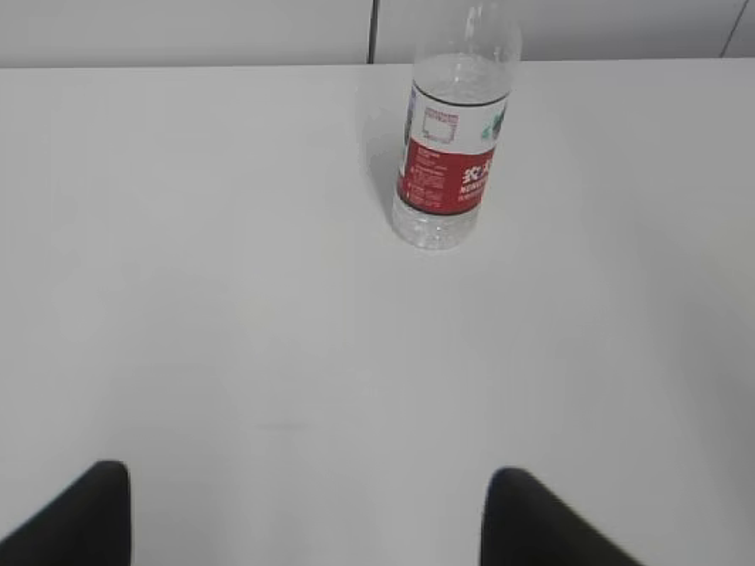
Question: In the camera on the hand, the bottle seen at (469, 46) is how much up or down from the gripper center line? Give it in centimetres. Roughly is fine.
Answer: up 7 cm

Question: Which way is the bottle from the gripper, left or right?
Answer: right

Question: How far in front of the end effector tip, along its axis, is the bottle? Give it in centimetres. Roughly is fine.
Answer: 34 cm

